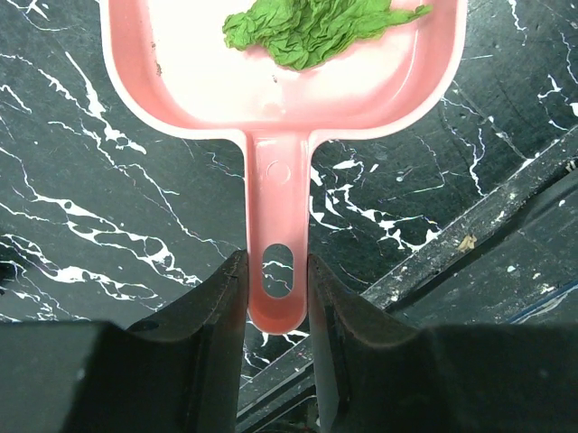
How long would the handle be if I held it up to a ruler?
Answer:
~7.8 centimeters
Can you tell how far the pink dustpan is from the camera?
Answer:
~17.2 centimeters
What's the camera's distance to the handle?
Answer:
~13.4 centimeters
Looking at the handle, how wide is it?
Answer:
~2.4 centimeters
